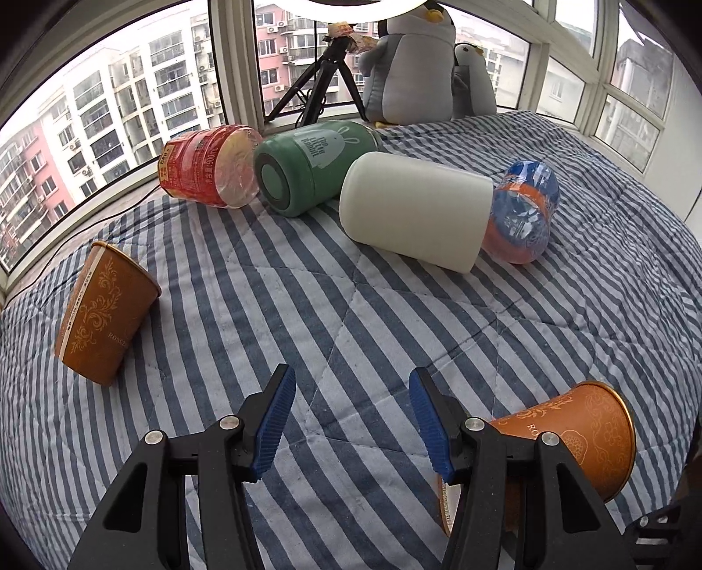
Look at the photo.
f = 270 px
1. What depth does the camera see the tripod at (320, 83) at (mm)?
Around 288 millimeters.
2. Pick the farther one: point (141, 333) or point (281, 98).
Point (281, 98), I'd say.
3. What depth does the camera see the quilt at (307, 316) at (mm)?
Approximately 174 millimeters.
